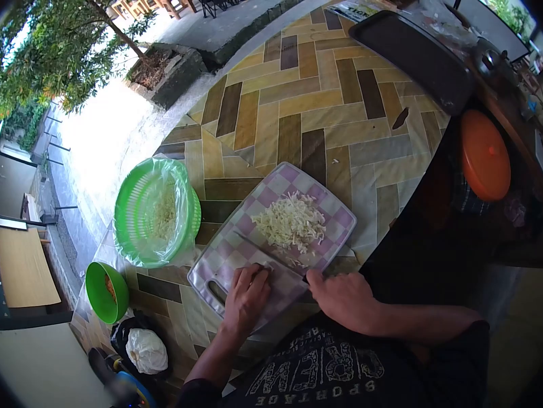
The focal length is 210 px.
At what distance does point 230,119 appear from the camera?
50.2 centimetres

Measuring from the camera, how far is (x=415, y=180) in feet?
1.293

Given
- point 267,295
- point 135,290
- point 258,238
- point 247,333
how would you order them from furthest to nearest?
point 135,290
point 258,238
point 267,295
point 247,333

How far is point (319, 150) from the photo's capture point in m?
0.443

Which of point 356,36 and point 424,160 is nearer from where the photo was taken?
point 424,160

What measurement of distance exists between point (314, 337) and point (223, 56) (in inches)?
96.76

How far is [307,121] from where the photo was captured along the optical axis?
0.460 m

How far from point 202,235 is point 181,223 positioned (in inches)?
5.30

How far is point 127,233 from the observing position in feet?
1.312

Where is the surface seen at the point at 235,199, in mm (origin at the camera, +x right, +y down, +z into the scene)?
(-81, -10, 462)

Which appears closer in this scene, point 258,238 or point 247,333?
point 247,333

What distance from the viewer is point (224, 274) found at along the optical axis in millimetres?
429

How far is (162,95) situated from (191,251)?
2.009 metres

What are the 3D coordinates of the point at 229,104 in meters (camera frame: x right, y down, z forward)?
(-0.113, -0.268, 0.511)

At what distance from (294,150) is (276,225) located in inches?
6.81

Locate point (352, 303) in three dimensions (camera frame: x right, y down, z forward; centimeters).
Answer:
(12.6, 15.5, 28.2)

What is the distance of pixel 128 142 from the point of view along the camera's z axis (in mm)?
1982

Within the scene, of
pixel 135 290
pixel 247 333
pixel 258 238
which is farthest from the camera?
pixel 135 290

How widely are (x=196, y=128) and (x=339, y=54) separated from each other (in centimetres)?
46.9

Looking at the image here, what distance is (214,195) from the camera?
0.476 metres

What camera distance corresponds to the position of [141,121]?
1944mm

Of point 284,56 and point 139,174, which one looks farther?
point 284,56

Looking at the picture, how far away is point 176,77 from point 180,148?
1757 mm
